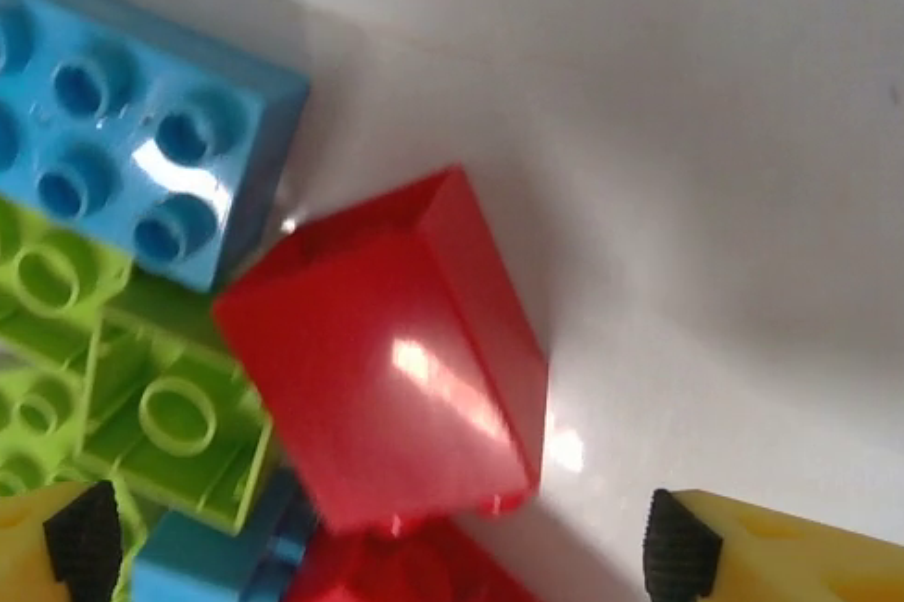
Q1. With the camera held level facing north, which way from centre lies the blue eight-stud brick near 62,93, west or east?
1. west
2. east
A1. 1.

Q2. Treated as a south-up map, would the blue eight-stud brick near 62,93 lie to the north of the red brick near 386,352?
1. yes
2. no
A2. 2.

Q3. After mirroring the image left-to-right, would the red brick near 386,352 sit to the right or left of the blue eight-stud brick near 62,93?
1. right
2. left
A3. 2.

